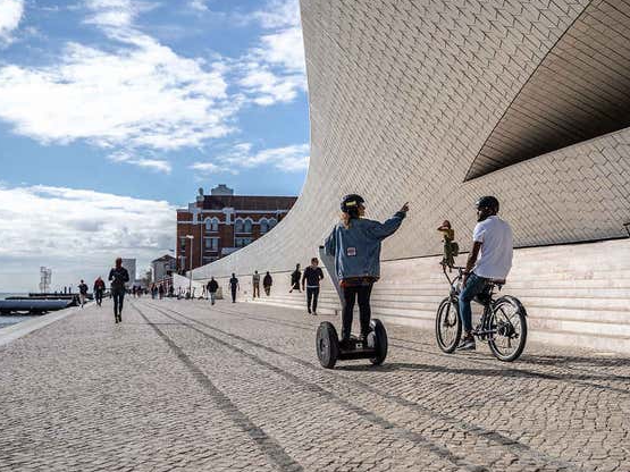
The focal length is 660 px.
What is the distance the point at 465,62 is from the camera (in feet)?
58.9

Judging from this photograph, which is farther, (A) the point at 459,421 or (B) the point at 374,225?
(B) the point at 374,225

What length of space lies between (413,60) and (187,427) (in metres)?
17.8

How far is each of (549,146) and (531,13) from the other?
5.44 metres

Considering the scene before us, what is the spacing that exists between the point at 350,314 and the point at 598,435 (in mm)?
3404

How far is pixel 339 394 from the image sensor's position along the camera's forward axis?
5.04m

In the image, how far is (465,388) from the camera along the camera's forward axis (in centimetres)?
512

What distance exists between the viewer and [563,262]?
395 inches

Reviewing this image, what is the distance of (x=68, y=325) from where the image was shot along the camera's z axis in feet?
52.8

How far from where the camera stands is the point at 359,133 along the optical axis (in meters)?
27.8

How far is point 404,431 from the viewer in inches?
146

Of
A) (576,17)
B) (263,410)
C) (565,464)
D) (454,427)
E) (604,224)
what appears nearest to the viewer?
(565,464)

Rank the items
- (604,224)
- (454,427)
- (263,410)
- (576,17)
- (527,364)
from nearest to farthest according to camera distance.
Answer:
(454,427), (263,410), (527,364), (576,17), (604,224)

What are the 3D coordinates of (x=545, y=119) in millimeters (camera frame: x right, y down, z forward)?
(6249, -3153, 17809)

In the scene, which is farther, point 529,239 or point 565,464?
point 529,239

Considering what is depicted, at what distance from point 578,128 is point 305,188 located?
84.4ft

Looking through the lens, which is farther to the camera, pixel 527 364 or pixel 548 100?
pixel 548 100

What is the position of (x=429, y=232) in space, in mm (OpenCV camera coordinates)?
(4421, -150, 25409)

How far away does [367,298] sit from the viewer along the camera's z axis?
22.0ft

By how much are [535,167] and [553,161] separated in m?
0.78

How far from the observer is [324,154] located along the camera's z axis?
116ft

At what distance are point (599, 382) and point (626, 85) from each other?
1300 cm

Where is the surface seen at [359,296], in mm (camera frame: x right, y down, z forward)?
(453, 620, 6746)
